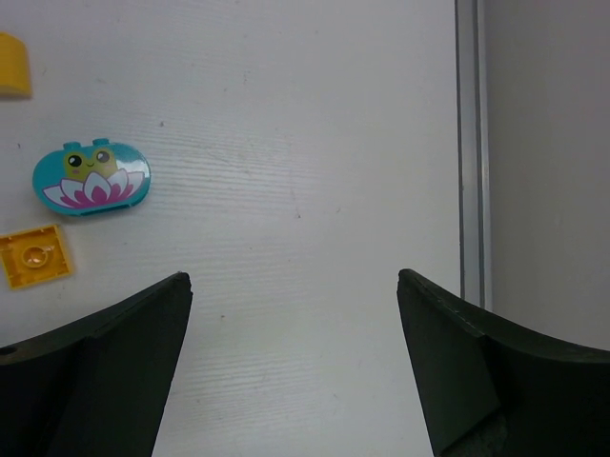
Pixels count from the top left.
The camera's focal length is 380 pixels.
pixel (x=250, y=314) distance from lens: 11.5 inches.
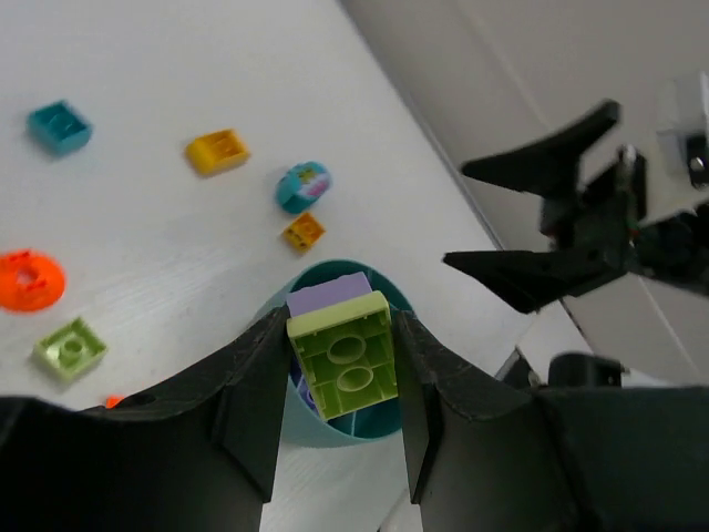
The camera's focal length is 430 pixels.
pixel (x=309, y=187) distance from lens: 18.6 inches.
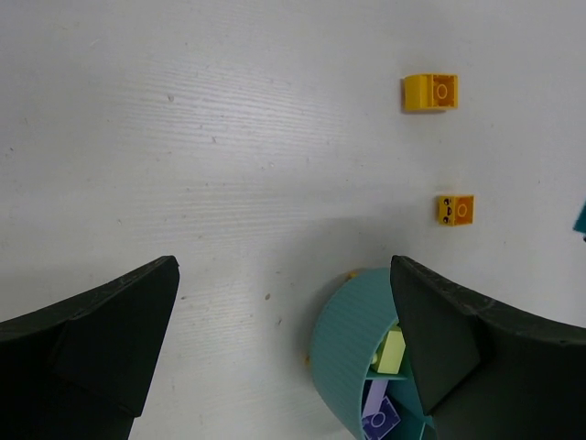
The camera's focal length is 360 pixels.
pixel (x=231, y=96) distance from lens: 10.7 inches.
